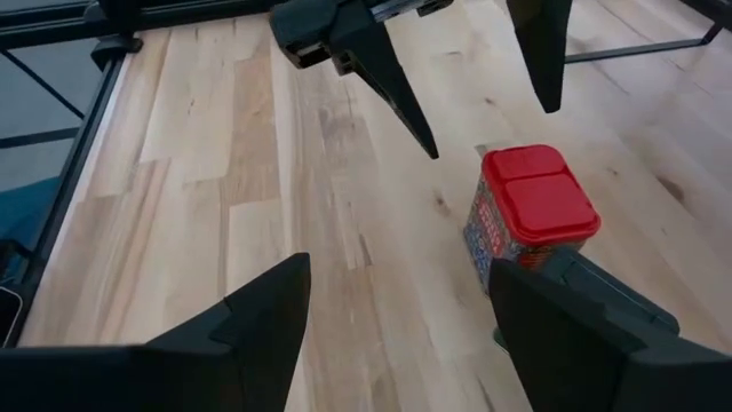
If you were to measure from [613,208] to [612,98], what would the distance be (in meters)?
0.148

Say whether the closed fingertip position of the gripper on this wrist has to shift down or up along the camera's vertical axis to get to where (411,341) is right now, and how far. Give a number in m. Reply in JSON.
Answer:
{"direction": "down", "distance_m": 0.066}

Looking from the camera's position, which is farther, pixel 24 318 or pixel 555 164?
pixel 24 318

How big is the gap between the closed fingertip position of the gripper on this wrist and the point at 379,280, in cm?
15.9

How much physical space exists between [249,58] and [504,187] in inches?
14.71

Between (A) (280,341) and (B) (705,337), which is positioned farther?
(B) (705,337)

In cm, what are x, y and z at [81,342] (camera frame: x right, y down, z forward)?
(-19.4, 9.0, 24.8)

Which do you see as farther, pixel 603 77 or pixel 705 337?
pixel 603 77

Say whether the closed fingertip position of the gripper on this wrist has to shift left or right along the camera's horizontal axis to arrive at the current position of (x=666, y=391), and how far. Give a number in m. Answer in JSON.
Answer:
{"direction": "right", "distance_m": 0.031}

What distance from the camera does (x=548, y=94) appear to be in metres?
0.200

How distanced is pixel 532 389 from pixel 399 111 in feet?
0.486

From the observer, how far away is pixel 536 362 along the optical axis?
82mm

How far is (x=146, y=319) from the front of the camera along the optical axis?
0.838 feet

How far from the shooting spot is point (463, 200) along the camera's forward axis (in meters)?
0.304

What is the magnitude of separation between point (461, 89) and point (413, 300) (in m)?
0.246

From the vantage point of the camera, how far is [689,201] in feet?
0.957

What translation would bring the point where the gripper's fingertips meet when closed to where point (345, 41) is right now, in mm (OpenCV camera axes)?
(-21, -98, 66)

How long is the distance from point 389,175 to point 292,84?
0.177 m

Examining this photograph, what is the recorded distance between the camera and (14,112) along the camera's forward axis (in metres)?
1.675

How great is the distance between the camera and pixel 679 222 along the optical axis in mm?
281

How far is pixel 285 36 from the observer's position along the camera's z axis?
17.2cm

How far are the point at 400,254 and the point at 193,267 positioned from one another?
0.515ft

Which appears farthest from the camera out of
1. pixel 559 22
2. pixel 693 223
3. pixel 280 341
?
pixel 693 223

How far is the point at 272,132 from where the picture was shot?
367 millimetres

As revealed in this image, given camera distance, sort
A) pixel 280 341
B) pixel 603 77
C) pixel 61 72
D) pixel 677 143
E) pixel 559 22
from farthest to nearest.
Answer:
1. pixel 61 72
2. pixel 603 77
3. pixel 677 143
4. pixel 559 22
5. pixel 280 341

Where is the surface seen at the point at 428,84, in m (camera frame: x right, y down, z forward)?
(0.066, -0.137, 0.402)

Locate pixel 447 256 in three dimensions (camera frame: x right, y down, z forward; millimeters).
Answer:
(59, 35, 274)
